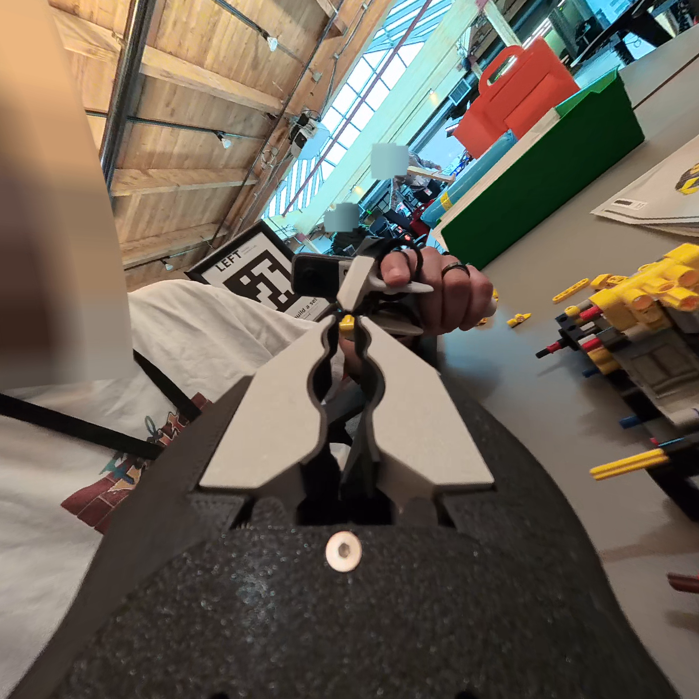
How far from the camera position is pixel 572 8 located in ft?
13.511

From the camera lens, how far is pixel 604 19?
387.1cm

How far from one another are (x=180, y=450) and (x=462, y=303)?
0.226m

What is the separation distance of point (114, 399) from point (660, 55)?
122.5 centimetres

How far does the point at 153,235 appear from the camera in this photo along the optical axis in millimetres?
4373

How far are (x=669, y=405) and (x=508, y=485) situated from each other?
0.132m

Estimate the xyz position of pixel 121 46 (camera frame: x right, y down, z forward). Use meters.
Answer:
(-1.658, -2.209, 2.135)

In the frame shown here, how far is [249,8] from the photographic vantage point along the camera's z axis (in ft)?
9.910

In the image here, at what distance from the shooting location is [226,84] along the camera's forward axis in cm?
334.5

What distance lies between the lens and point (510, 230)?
488mm

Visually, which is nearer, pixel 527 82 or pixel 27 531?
pixel 27 531

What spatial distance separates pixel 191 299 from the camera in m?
0.423

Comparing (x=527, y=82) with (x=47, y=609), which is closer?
(x=47, y=609)

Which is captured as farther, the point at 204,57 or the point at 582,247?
the point at 204,57

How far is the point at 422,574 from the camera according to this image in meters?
0.047

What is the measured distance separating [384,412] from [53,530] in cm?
30.4

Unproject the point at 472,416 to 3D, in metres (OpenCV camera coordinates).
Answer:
(0.034, 0.018, 0.080)

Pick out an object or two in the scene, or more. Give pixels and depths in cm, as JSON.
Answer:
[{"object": "model", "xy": [639, 332], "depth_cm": 13.8}]
